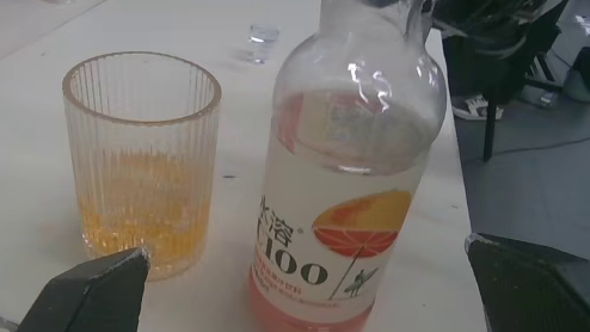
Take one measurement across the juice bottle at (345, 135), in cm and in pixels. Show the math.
True span ≈ 5.8 cm
Edges: (272, 126), (429, 147)
Span in pixels = √((429 - 272)² + (147 - 126)²) = 158 px
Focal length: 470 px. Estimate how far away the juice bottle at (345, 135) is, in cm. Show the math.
Depth = focal length × true span / span in pixels = 470 × 5.8 / 158 = 17.3 cm
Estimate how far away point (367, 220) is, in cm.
17.8
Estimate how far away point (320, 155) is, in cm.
16.9
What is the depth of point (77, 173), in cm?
21.5
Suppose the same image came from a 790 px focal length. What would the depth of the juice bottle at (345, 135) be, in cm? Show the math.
Depth = focal length × true span / span in pixels = 790 × 5.8 / 158 = 29.0 cm
